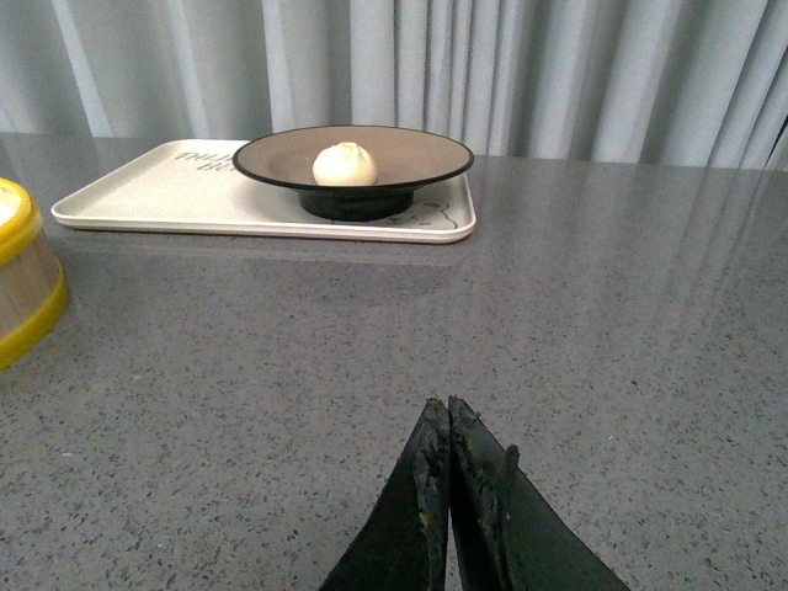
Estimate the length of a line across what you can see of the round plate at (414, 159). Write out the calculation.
Real size ≈ 18.5 cm
Edge pixels: (241, 173), (461, 173)
Apparent size = 461 − 241 = 220 px
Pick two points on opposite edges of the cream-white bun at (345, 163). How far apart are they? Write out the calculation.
Real size ≈ 5.4 cm
Edge pixels: (314, 163), (374, 163)
Apparent size = 374 − 314 = 60 px
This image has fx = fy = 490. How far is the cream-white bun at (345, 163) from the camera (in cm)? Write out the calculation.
Distance = focal length × real size / apparent size = 490 × 5.4 / 60 = 44.1 cm
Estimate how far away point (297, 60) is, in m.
0.633
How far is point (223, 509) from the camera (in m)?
0.196
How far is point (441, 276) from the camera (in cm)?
36.9
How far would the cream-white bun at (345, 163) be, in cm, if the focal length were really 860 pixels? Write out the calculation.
Distance = focal length × real size / apparent size = 860 × 5.4 / 60 = 77.4 cm
